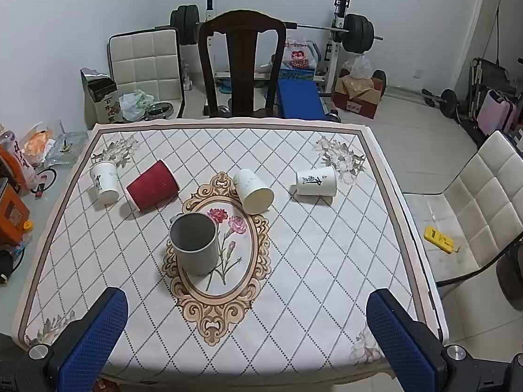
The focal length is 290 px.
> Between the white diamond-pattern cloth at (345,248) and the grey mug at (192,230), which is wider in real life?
The white diamond-pattern cloth
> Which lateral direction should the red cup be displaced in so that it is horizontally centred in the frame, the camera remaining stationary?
Right
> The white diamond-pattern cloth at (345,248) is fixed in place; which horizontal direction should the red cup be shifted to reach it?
Right
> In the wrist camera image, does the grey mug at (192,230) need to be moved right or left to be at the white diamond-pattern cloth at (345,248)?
Right
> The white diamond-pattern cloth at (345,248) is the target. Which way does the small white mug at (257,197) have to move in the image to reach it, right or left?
Right
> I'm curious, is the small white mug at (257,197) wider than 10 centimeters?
No
